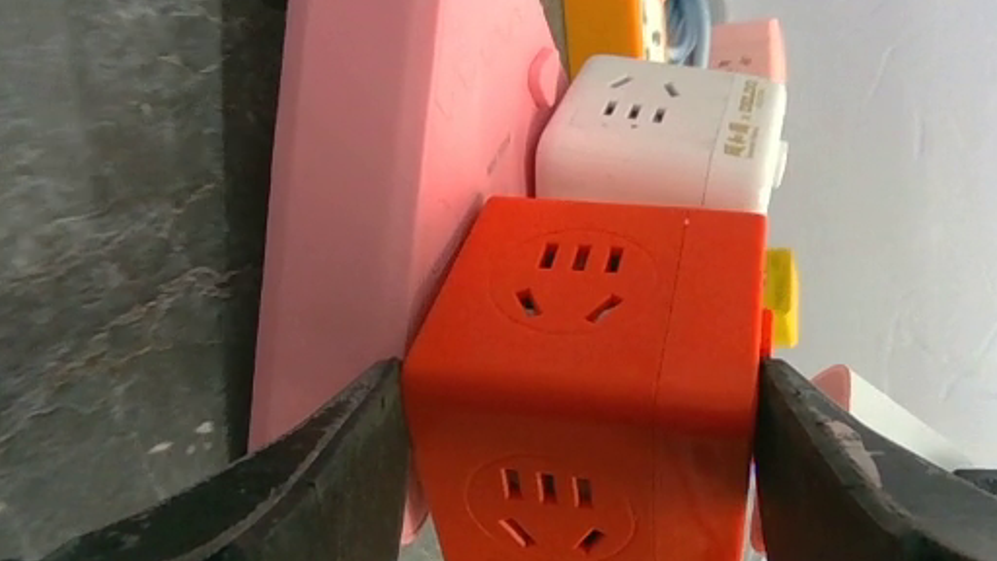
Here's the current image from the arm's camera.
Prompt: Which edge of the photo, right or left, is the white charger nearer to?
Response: right

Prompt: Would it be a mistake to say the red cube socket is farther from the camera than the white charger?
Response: yes

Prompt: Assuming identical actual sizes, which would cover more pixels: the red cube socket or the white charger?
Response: the red cube socket

